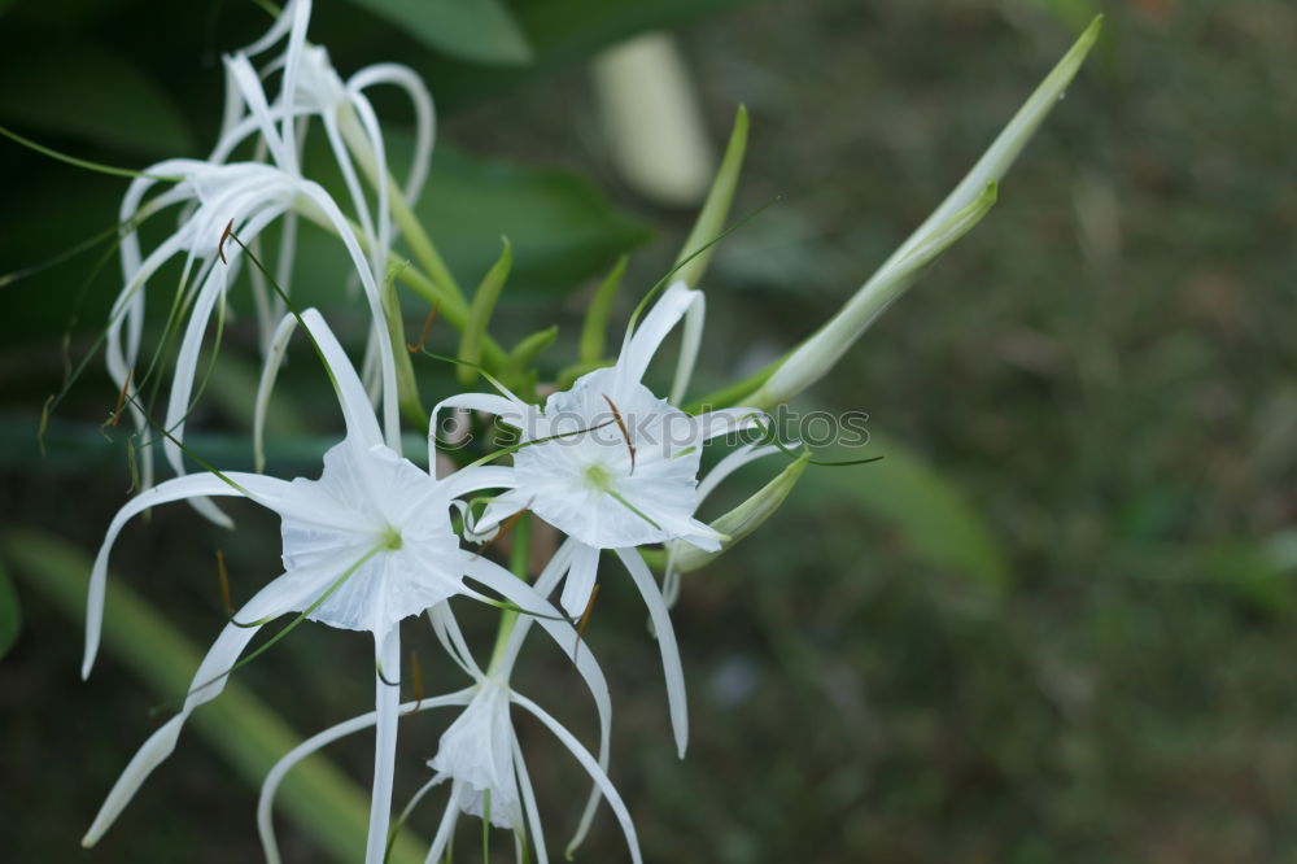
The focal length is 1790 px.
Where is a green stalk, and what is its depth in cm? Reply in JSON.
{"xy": [397, 204], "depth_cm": 67.7}
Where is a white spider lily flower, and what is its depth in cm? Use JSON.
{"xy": [616, 468], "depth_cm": 54.9}
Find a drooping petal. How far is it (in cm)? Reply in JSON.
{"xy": [196, 696], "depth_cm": 55.6}
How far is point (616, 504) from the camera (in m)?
0.547
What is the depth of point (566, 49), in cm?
89.9
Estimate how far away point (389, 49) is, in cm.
90.9
